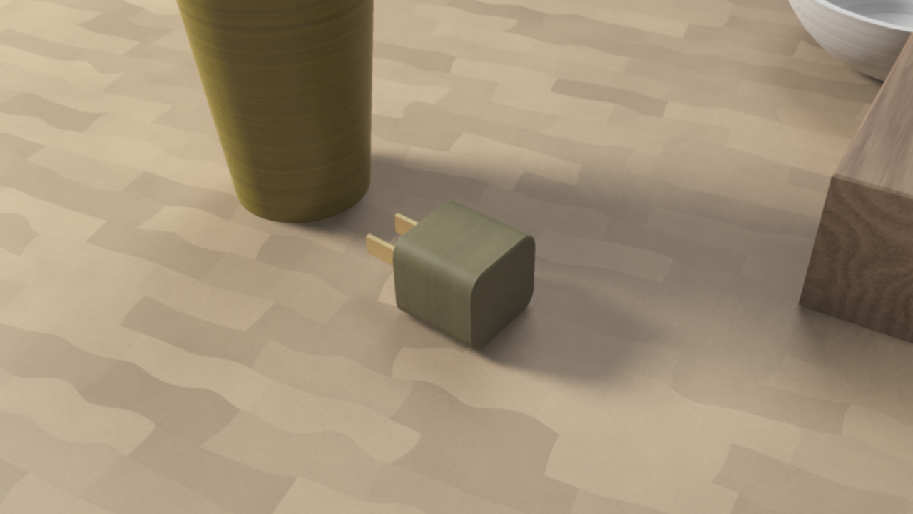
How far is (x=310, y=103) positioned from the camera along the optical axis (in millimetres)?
297

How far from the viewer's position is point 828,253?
0.276m

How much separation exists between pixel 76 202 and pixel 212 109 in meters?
0.066

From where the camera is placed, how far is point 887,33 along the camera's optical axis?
0.350 meters

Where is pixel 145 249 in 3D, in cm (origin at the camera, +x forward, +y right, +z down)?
(31.8, -9.8, -0.2)

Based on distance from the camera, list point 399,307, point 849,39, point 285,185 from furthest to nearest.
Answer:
point 849,39, point 285,185, point 399,307

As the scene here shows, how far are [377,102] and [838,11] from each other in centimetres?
17.1

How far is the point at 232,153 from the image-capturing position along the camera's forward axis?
0.316 meters

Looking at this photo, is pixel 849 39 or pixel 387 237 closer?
pixel 387 237

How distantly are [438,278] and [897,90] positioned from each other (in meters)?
0.147

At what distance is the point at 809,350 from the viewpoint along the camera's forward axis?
0.277 m

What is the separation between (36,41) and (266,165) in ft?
0.597

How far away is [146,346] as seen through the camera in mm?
284

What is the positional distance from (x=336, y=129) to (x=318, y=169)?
15 millimetres

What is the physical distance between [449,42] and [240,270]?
0.527 feet

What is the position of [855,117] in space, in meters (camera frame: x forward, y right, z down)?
(0.371, 0.147, -0.051)

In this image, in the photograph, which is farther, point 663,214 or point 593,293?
point 663,214

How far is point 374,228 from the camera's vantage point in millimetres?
324

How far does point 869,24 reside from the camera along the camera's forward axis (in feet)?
1.154

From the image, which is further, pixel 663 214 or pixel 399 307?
pixel 663 214

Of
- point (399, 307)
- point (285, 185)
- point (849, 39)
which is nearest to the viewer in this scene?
point (399, 307)

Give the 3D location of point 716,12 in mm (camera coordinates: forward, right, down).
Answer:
(440, 114, -107)

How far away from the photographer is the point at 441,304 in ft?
0.898
